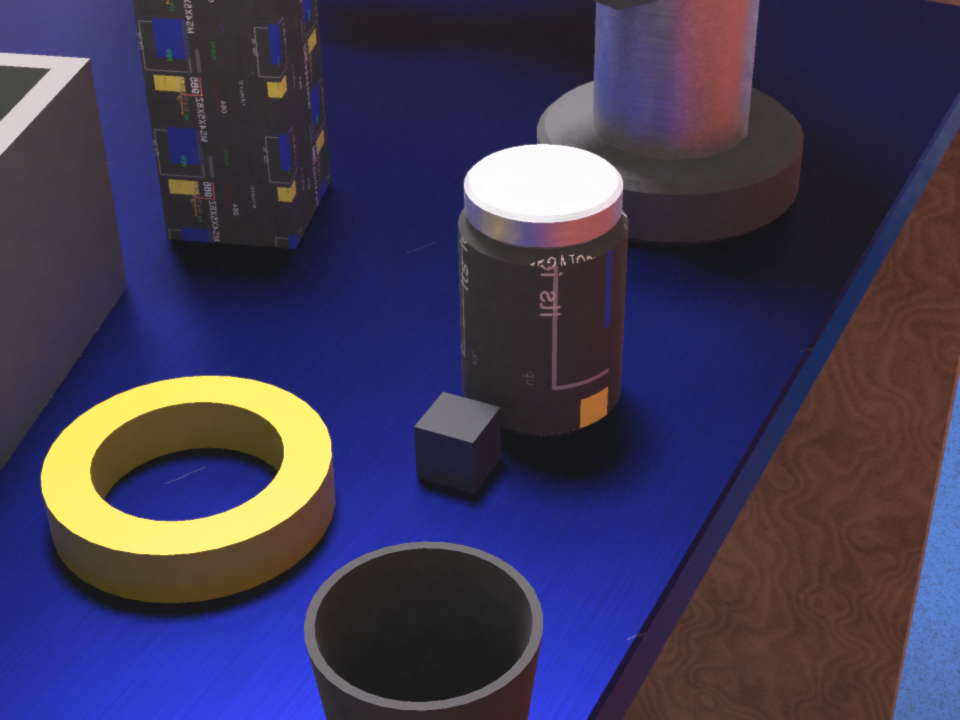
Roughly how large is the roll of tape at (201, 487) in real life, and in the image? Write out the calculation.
True size: about 10.9 cm
Endpoints: (47, 512), (332, 467)
Size in the image = sqrt((332 - 47)^2 + (512 - 467)^2) = 289 px
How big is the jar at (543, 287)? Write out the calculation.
True size: about 12.1 cm
Endpoints: (543, 145), (543, 435)
Size in the image = 435 - 145 = 290 px
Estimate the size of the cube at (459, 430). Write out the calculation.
True size: about 3.6 cm
Endpoints: (445, 485), (468, 399)
Size in the image = sqrt((468 - 445)^2 + (485 - 399)^2) = 89 px
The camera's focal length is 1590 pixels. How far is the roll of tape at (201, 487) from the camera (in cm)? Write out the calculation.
Distance from the camera = focal length * true size / size in the image = 1590 * 10.9 / 289 = 60.0 cm
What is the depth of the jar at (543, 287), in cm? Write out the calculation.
Distance from the camera = focal length * true size / size in the image = 1590 * 12.1 / 290 = 66.3 cm
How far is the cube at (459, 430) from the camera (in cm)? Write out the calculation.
Distance from the camera = focal length * true size / size in the image = 1590 * 3.6 / 89 = 64.3 cm
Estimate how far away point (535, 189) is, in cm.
62.9
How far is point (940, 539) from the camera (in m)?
1.951
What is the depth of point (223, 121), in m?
0.770
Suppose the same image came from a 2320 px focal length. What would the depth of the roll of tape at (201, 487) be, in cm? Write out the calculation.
Distance from the camera = focal length * true size / size in the image = 2320 * 10.9 / 289 = 87.5 cm
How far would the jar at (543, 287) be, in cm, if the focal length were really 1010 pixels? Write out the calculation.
Distance from the camera = focal length * true size / size in the image = 1010 * 12.1 / 290 = 42.1 cm
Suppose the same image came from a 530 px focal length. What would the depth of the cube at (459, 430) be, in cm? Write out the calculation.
Distance from the camera = focal length * true size / size in the image = 530 * 3.6 / 89 = 21.4 cm
